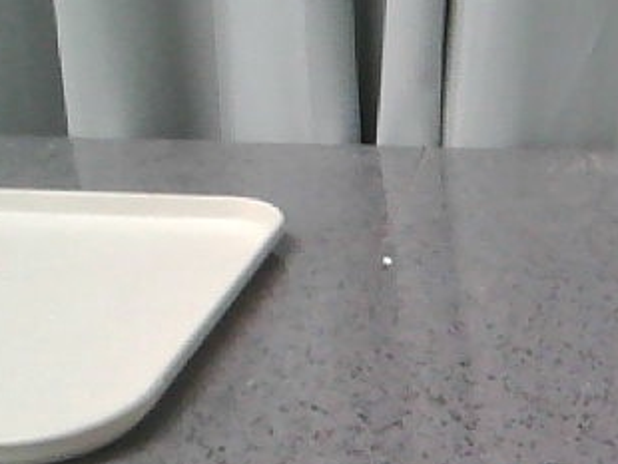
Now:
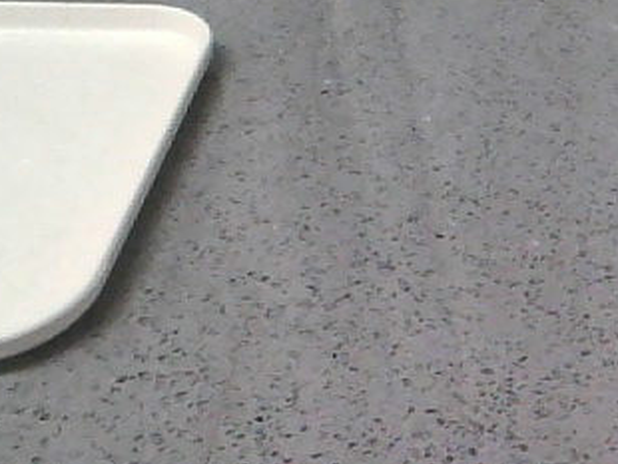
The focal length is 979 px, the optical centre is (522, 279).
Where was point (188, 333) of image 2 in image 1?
[234, 449]
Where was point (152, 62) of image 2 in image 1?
[224, 238]
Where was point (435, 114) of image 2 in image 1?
[489, 285]
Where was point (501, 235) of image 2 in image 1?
[553, 378]
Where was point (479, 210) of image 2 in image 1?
[531, 358]
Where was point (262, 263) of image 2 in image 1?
[313, 395]
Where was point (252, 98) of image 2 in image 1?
[315, 271]
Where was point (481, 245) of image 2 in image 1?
[533, 386]
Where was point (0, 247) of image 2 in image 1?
[60, 376]
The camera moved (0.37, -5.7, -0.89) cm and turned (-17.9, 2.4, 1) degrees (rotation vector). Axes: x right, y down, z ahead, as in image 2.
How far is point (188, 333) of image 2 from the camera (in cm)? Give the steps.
Match in image 1: (234, 449)
Lens distortion: small
With the camera's turn undone = (234, 449) rotated by (17.9, -2.4, -1) degrees = (191, 146)
Disparity in y = 146 - 333 = -187 px
Pixels from centre = 146 - 279 = -133 px
Depth = (focal length * move down - pixels from centre * move ahead) / disparity = (979 * (-5.7) - (-133) * (-0.89)) / (-187) = (-5580.3 - 118.37) / (-187) = -5698.67 / (-187) = 30.5 cm
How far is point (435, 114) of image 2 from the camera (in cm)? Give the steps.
Match in image 1: (489, 285)
Lens distortion: small
With the camera's turn undone = (489, 285) rotated by (17.9, -2.4, -1) degrees = (442, -30)
Disparity in y = -30 - 114 = -144 px
Pixels from centre = -30 - 279 = -309 px
Depth = (focal length * move down - pixels from centre * move ahead) / disparity = (979 * (-5.7) - (-309) * (-0.89)) / (-144) = (-5580.3 - 275.01) / (-144) = -5855.31 / (-144) = 40.7 cm
